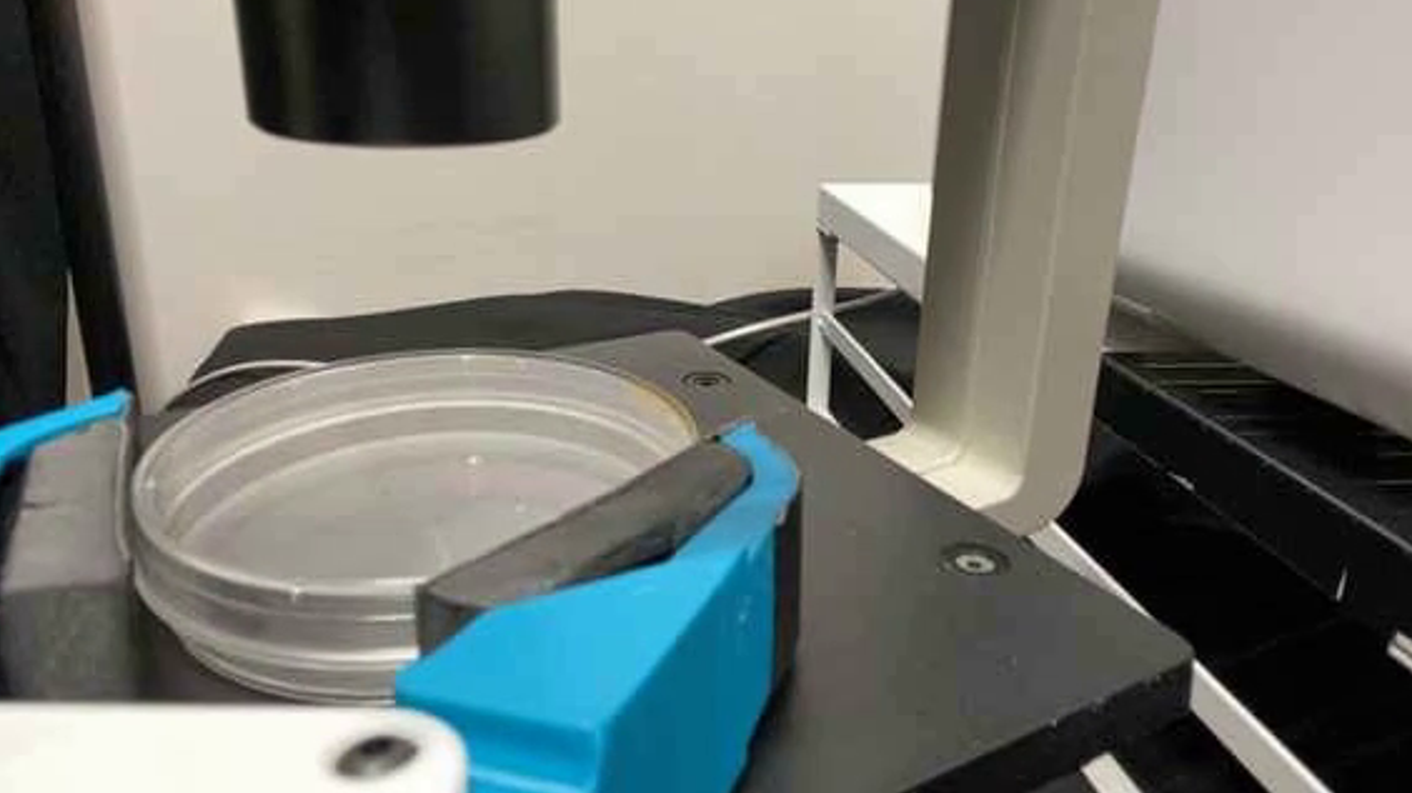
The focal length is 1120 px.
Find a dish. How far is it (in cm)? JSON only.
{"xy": [354, 509], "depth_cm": 18.2}
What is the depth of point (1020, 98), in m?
0.236
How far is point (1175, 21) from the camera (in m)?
0.361
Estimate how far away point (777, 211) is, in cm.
91.9
